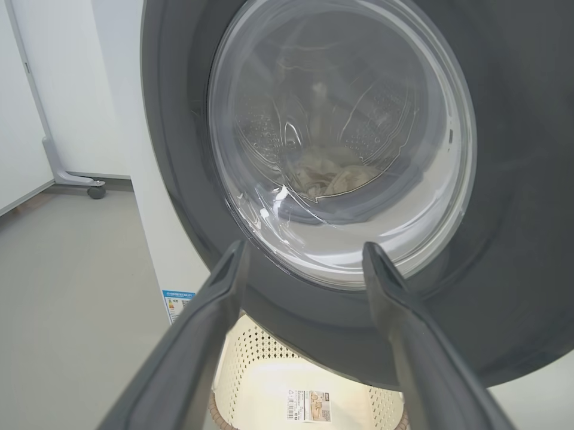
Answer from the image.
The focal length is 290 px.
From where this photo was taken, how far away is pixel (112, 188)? I'd estimate 128.1 centimeters.
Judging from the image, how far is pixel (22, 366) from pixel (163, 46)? About 70.3 centimeters.
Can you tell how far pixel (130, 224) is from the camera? 105.8 centimeters, roughly.
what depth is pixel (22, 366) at The camera is 60.3 centimeters from pixel (22, 366).
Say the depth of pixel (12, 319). It's 70.3 centimeters away.
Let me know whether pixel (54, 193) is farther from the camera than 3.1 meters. No.
